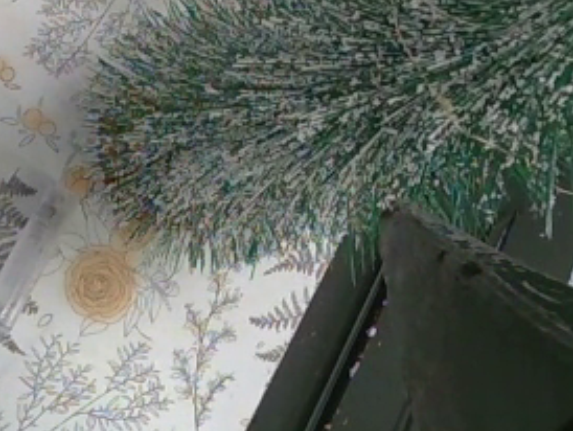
depth of the spot at (534, 222)
I need it in inches. Answer: 23.6 inches
I'm wondering how far the spot at (534, 222) is from the spot at (9, 19). I need it in inches. Answer: 15.0 inches
Which is closer to the camera if you compare the spot at (61, 419) and the spot at (551, 139)? Answer: The spot at (551, 139)
Need depth of the spot at (9, 19) from the camera. I need it in inches. Answer: 17.3 inches
Find the distance between the spot at (260, 199) and the camera. I need it in inches. Answer: 12.0 inches
The spot at (569, 86) is how far from the camera, in inches? Answer: 8.0 inches
What depth would a depth sensor at the camera report for the spot at (145, 327), in inches? Answer: 17.8 inches
I'm wondering how far the spot at (61, 419) is from the spot at (569, 86). I need it in inches. Answer: 12.5 inches
